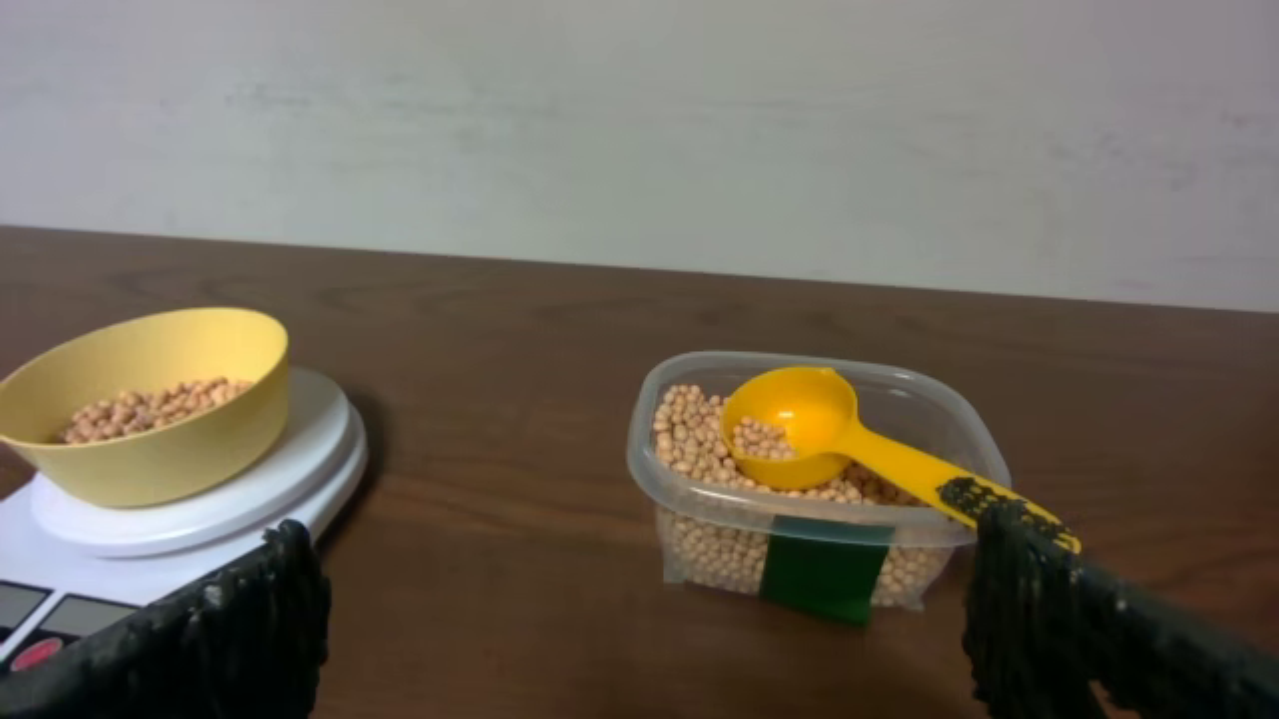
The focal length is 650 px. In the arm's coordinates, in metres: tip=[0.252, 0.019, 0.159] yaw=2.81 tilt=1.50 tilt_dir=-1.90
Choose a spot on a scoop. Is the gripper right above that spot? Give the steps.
Scoop: pixel (802, 424)
Going straight down, the gripper lands: below the image
Offset right in the image ≈ 0.083 m
Offset up in the image ≈ 0.201 m
Image right, in the arm's axes = (cos(yaw), sin(yaw)) = (cos(2.81), sin(2.81)) = (-0.946, 0.326)
Image up, in the arm's axes = (-sin(yaw), cos(yaw)) = (-0.326, -0.946)
Move = offset right × image right + offset up × image up = 0.083 × (-0.946, 0.326) + 0.201 × (-0.326, -0.946) = (-0.144, -0.163) m
Target = tip + move = (0.252, 0.019) + (-0.144, -0.163) = (0.108, -0.144) m
Length of the move = √((-0.144)² + (-0.163)²) = 0.217 m
Lined up (within 0.02 m)? 0.217 ≥ 0.02, so no
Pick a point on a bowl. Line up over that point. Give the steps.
Bowl: pixel (146, 400)
Going straight down, the gripper lands: below the image
Offset right in the image ≈ -0.250 m
Offset up in the image ≈ 0.209 m
Image right, in the arm's axes = (cos(yaw), sin(yaw)) = (cos(2.81), sin(2.81)) = (-0.946, 0.326)
Image up, in the arm's axes = (-sin(yaw), cos(yaw)) = (-0.326, -0.946)
Move = offset right × image right + offset up × image up = -0.250 × (-0.946, 0.326) + 0.209 × (-0.326, -0.946) = (0.168, -0.279) m
Target = tip + move = (0.252, 0.019) + (0.168, -0.279) = (0.420, -0.260) m
Length of the move = √(0.168² + (-0.279)²) = 0.326 m
Lined up before the move (within 0.02 m)? 0.326 ≥ 0.02, so no
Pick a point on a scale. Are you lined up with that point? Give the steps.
Scale: pixel (200, 498)
Going straight down, the gripper lands: below the image
Offset right in the image ≈ -0.193 m
Offset up in the image ≈ 0.153 m
Image right, in the arm's axes = (cos(yaw), sin(yaw)) = (cos(2.81), sin(2.81)) = (-0.946, 0.326)
Image up, in the arm's axes = (-sin(yaw), cos(yaw)) = (-0.326, -0.946)
Move = offset right × image right + offset up × image up = -0.193 × (-0.946, 0.326) + 0.153 × (-0.326, -0.946) = (0.133, -0.208) m
Target = tip + move = (0.252, 0.019) + (0.133, -0.208) = (0.385, -0.189) m
Length of the move = √(0.133² + (-0.208)²) = 0.247 m
Lined up (within 0.02 m)? 0.247 ≥ 0.02, so no
